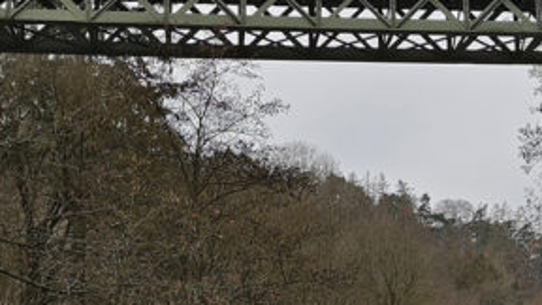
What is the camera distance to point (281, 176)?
80.7ft

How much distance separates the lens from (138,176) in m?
23.8

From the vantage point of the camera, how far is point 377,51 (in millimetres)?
24025

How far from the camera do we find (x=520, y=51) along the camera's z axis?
79.7ft

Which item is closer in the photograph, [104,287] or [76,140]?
[104,287]

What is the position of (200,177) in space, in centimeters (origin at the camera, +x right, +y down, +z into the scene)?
(-156, 57, 2405)

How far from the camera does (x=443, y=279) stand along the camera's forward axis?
2305 inches

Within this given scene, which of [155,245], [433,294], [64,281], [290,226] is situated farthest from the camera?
[433,294]

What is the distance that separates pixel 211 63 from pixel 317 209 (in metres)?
9.12

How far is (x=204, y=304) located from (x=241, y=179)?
4.58 m

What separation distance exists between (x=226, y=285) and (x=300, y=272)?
4269 mm

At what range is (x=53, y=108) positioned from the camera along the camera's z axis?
2987 cm

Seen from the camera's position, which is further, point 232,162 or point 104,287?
point 232,162

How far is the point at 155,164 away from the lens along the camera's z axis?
24.5 m

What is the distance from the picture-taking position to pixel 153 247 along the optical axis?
21906mm

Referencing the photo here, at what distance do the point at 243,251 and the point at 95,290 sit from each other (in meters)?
16.6

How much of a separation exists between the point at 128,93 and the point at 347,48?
19.1ft

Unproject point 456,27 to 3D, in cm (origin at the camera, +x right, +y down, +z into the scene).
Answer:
(406, -274, 2342)

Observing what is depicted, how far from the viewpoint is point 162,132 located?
82.6ft

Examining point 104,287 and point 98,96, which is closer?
point 104,287

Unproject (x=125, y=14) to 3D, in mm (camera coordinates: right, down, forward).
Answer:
(-3081, -2931, 23117)

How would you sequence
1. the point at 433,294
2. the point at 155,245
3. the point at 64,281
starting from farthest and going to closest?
the point at 433,294 > the point at 155,245 > the point at 64,281

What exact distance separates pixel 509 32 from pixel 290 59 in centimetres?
489
